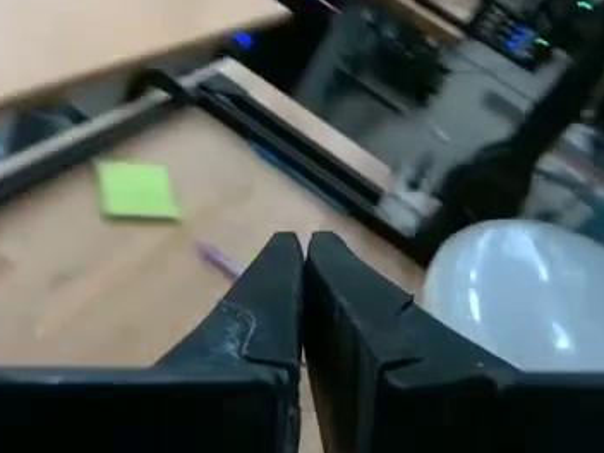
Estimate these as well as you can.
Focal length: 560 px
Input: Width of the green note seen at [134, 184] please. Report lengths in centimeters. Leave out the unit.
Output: 7.5
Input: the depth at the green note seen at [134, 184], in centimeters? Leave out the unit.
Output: 57.5
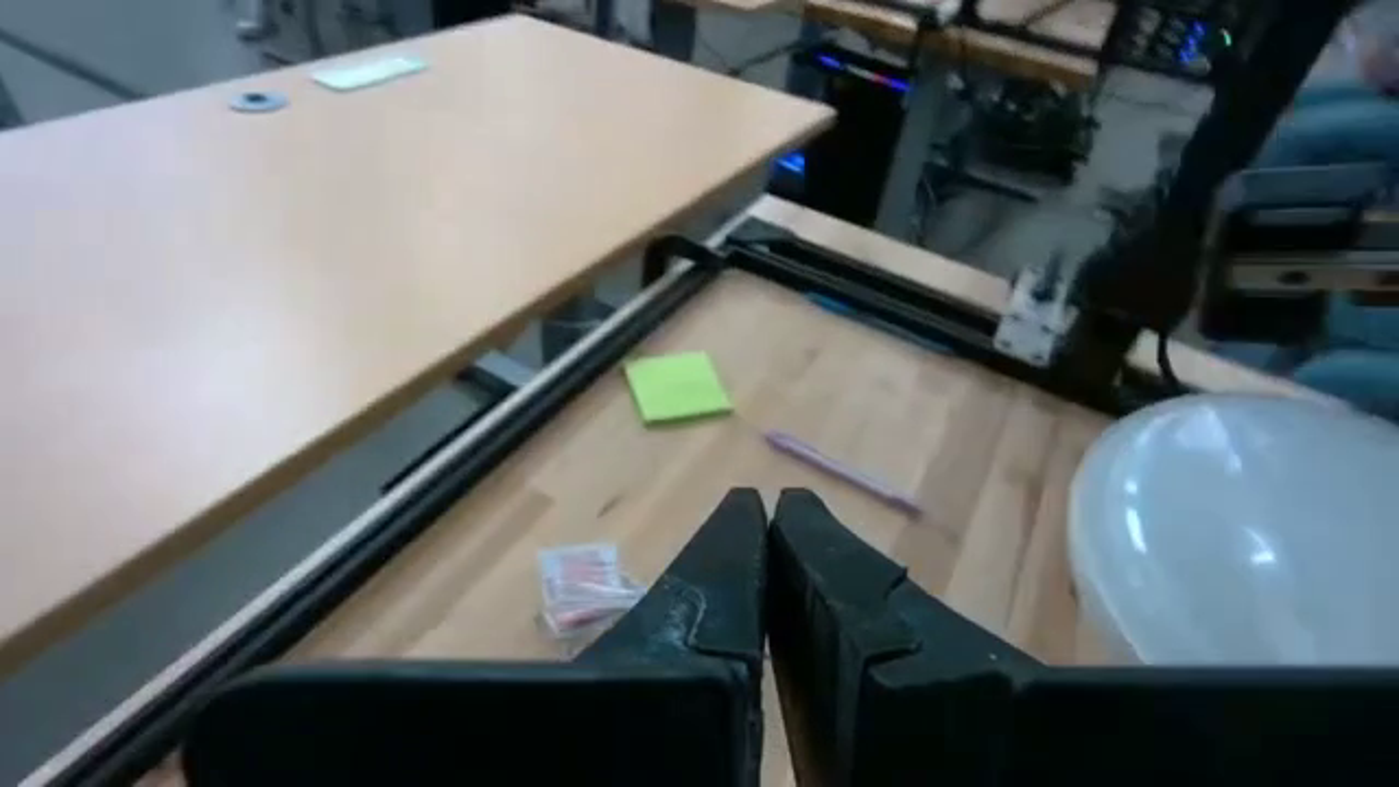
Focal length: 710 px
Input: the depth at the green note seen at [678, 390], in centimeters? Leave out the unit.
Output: 59.6
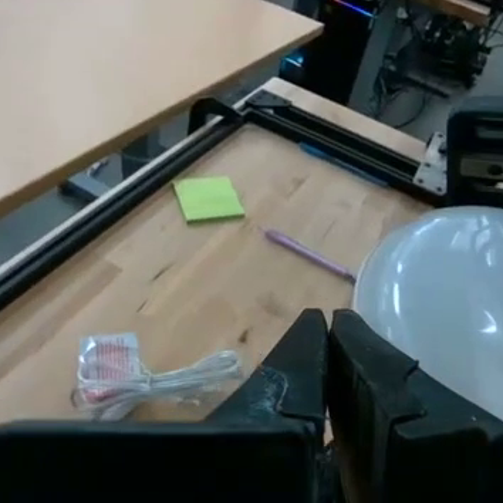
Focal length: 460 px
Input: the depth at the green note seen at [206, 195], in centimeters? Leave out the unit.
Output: 59.2
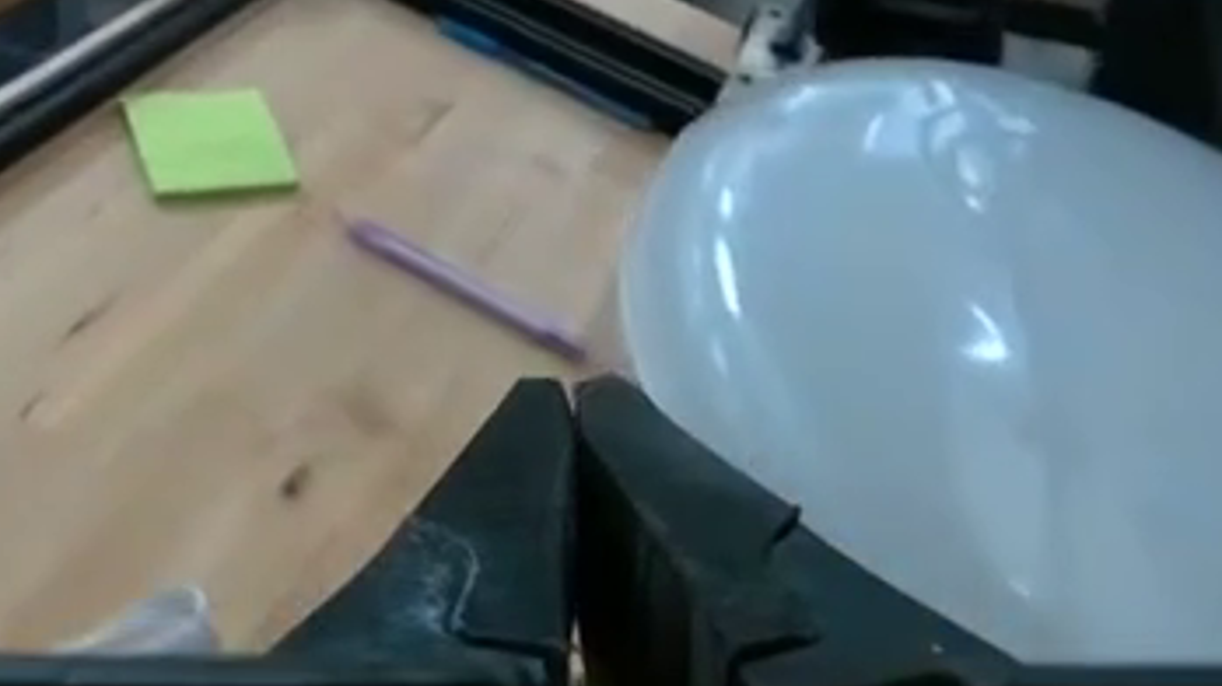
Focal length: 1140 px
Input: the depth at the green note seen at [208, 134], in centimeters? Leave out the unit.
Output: 58.4
